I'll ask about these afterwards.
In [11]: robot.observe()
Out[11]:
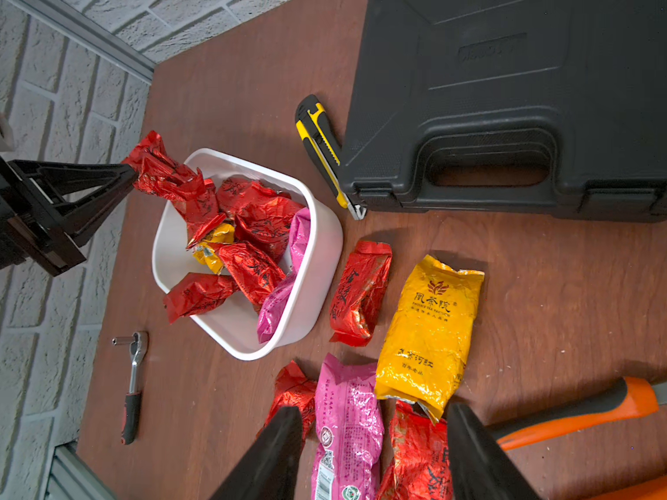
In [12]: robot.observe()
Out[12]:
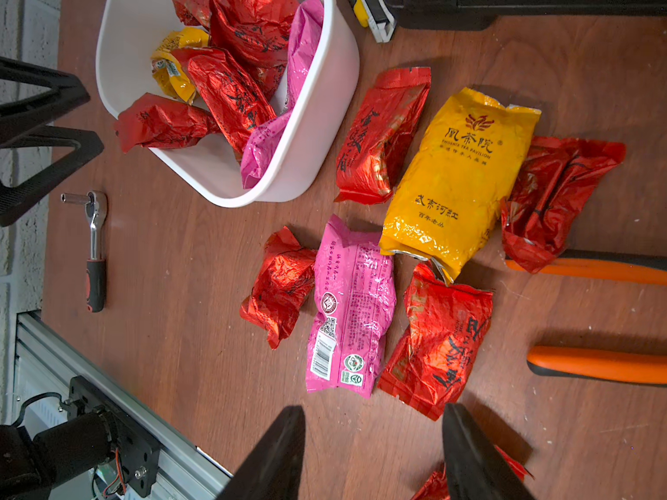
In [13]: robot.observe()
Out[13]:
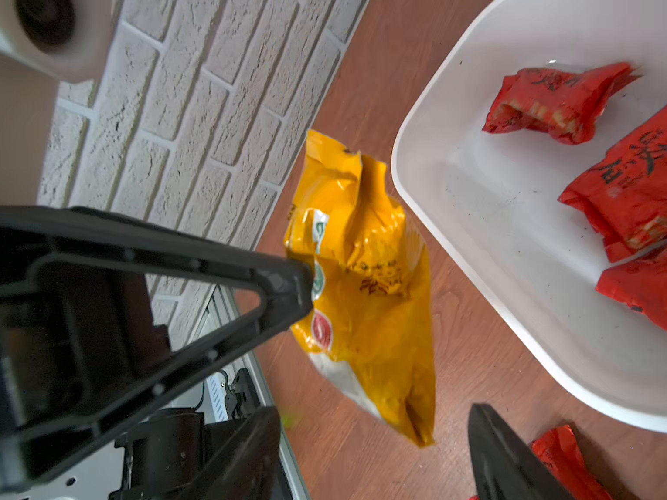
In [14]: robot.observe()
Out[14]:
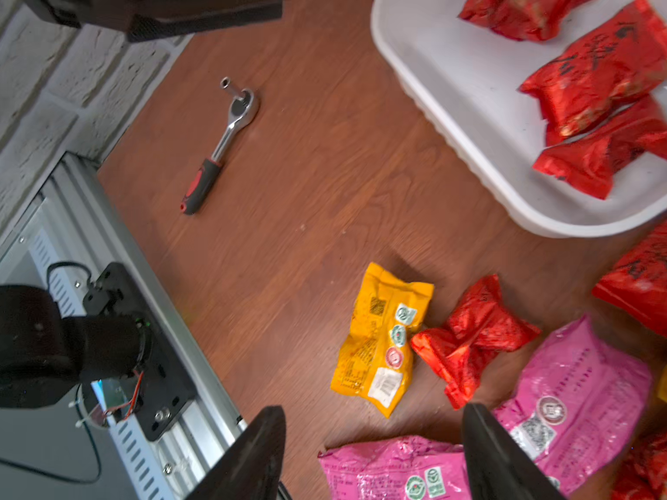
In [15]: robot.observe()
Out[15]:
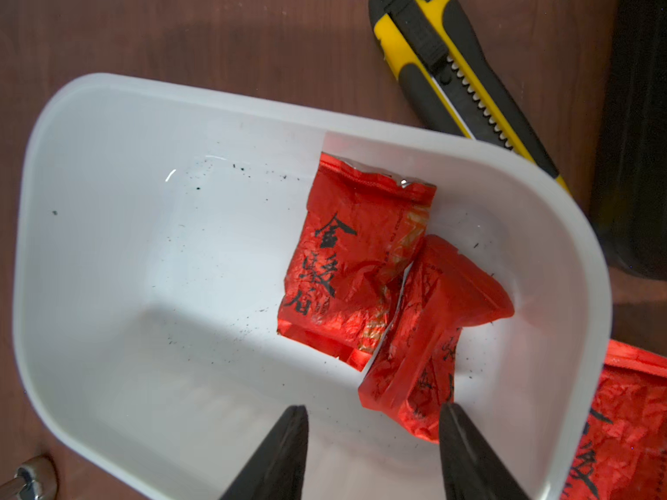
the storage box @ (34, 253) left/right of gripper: Left
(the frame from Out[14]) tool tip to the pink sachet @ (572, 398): 150 millimetres
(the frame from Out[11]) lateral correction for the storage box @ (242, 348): Left
